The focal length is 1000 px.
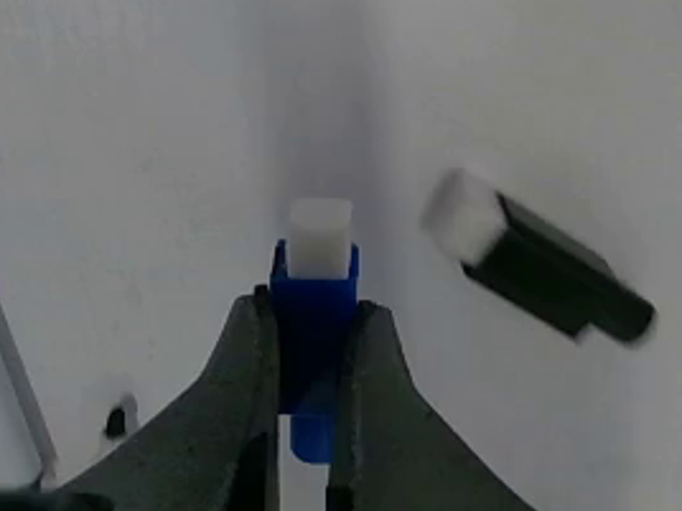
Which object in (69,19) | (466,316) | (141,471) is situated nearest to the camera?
(141,471)

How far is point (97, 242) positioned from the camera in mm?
165

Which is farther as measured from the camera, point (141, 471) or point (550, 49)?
point (550, 49)

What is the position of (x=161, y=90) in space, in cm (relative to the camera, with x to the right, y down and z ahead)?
(-2.8, -2.6, 15.4)

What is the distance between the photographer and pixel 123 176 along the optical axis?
0.160 metres

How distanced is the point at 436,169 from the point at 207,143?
3.7 centimetres

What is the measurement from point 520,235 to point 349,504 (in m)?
0.084

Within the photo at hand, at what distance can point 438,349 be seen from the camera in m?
0.176

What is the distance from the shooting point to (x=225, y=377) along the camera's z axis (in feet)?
0.366

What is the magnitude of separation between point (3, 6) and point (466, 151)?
0.243 feet

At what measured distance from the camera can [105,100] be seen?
0.505ft

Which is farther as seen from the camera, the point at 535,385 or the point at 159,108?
the point at 535,385

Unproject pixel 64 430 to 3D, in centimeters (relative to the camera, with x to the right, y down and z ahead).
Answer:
(-4.9, 3.1, 18.2)

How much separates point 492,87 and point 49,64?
0.068 meters

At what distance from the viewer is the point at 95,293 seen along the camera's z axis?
17.0 cm

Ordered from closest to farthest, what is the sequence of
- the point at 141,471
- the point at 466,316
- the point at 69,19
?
the point at 141,471 → the point at 69,19 → the point at 466,316

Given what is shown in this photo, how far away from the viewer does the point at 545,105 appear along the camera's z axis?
0.156 meters

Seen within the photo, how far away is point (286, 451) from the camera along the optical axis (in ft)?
0.301

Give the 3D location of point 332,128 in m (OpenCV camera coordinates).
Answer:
(-0.001, -0.020, 0.157)

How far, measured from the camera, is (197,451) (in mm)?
91

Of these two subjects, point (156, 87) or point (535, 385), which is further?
point (535, 385)

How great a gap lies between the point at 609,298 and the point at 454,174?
0.106 ft

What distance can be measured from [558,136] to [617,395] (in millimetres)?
53
